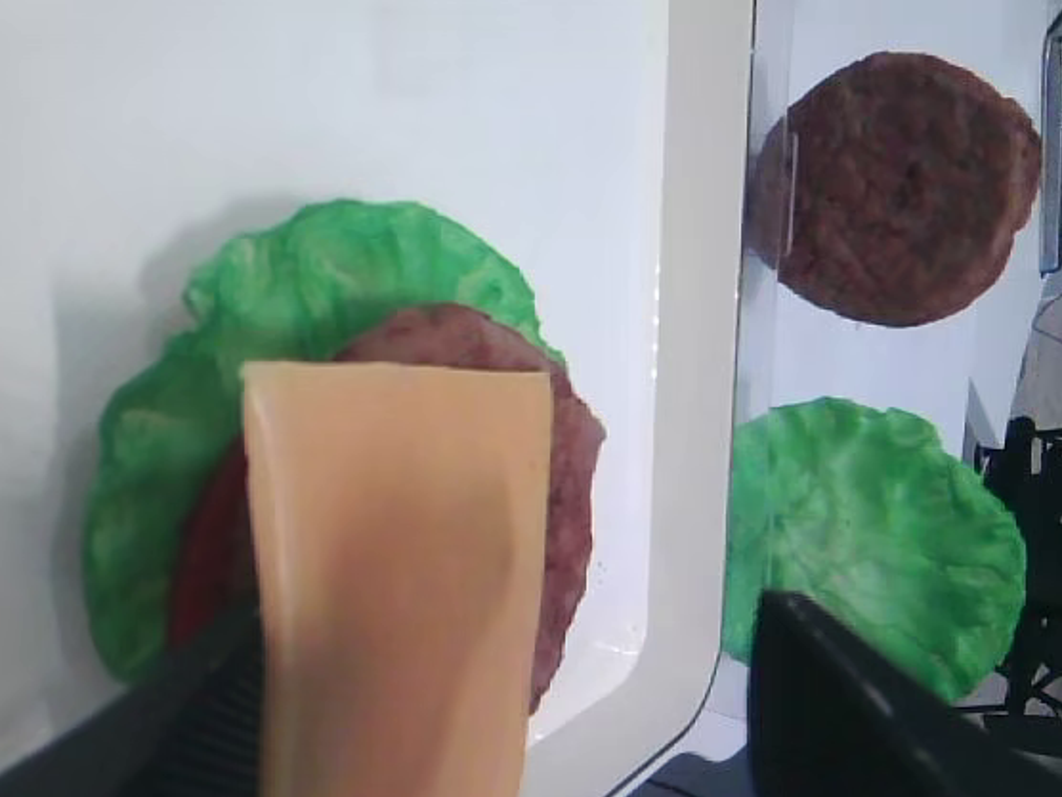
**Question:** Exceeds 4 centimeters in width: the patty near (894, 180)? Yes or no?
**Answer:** Yes.

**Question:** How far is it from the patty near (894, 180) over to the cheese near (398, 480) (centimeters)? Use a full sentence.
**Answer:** A string stretched from the patty near (894, 180) to the cheese near (398, 480) would measure 23.8 centimeters.

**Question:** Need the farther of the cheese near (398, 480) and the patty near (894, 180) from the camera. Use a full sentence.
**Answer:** Comparing the cheese near (398, 480) with the patty near (894, 180), the object at greater depth is the patty.

